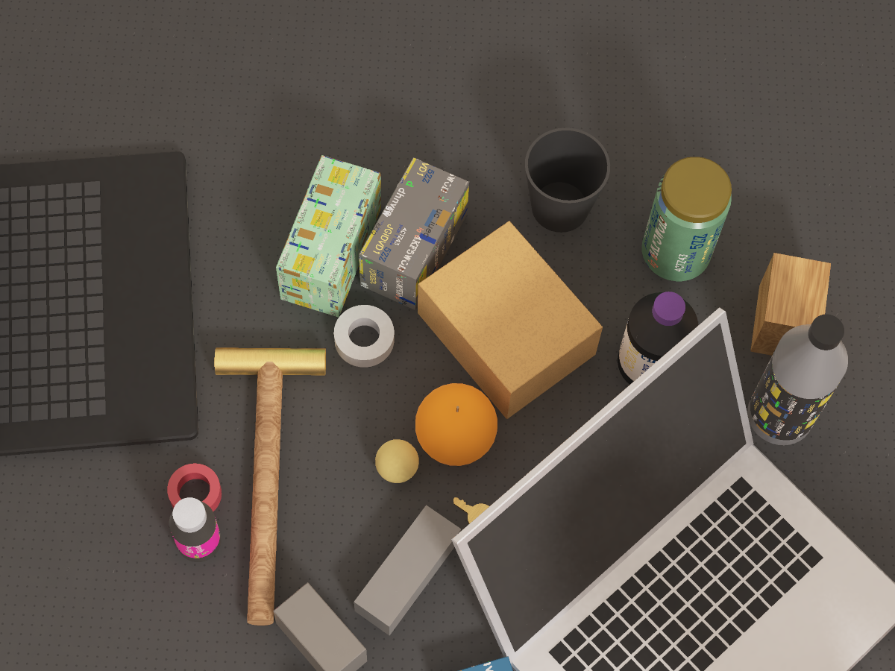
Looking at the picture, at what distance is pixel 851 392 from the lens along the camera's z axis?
5.916 feet

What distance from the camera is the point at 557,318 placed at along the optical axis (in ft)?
5.735

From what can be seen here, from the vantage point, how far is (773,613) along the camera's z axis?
5.571 feet

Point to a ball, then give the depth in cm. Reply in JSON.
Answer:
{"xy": [397, 461], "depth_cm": 171.8}

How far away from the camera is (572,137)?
5.970 ft

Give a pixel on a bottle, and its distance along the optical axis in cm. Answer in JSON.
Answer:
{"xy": [195, 530], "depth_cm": 164.6}

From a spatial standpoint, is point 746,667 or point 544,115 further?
point 544,115

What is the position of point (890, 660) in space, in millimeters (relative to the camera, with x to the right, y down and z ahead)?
(423, 311, 1695)

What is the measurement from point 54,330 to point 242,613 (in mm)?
351

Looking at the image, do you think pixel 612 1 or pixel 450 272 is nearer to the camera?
pixel 450 272

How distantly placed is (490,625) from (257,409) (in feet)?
1.065

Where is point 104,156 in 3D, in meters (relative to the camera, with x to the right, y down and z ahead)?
(-0.366, -0.191, 1.889)

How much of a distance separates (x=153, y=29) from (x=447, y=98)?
0.335m

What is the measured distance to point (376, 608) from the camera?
1667 millimetres

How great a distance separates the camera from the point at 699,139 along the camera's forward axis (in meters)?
1.915

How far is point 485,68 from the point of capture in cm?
194.4

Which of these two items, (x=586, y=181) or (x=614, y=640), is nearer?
(x=614, y=640)

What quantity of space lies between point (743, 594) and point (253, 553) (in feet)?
1.551

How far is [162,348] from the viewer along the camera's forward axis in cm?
179.0
